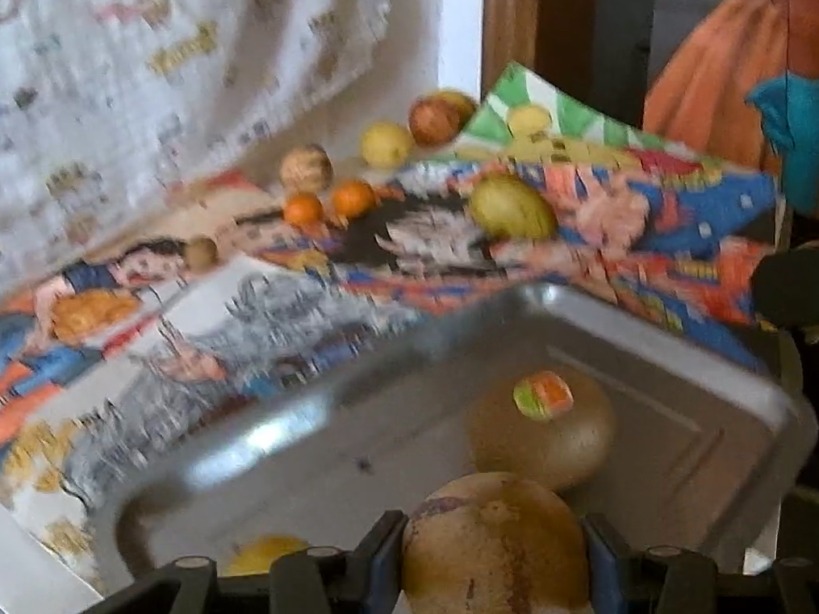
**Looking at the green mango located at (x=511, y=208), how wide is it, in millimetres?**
Around 52 millimetres, I'd say.

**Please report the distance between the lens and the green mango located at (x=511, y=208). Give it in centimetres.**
About 44.8 centimetres.

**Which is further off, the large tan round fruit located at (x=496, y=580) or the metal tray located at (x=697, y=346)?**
That's the metal tray.

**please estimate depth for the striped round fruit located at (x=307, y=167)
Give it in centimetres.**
That's 52.6 centimetres.

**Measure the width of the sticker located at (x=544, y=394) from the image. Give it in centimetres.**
That'd be about 2.2 centimetres.

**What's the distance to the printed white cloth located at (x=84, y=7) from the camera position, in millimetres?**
I'd say 292 millimetres.

